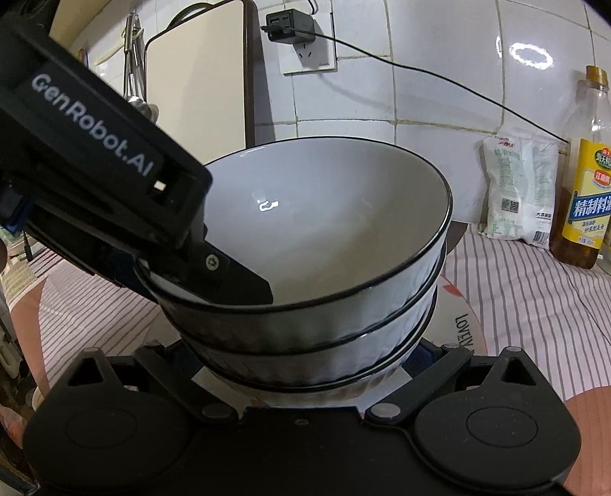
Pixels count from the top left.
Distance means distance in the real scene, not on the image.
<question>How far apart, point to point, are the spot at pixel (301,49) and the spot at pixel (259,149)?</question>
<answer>about 274 mm</answer>
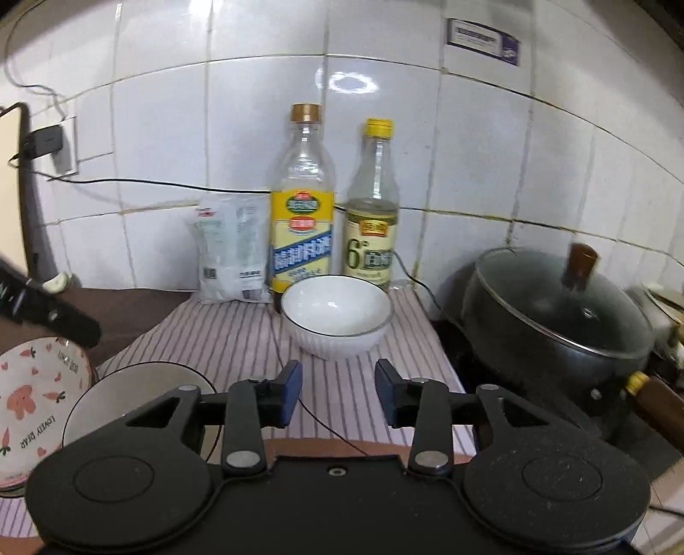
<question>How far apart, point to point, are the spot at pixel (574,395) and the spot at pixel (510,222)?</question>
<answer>about 290 mm</answer>
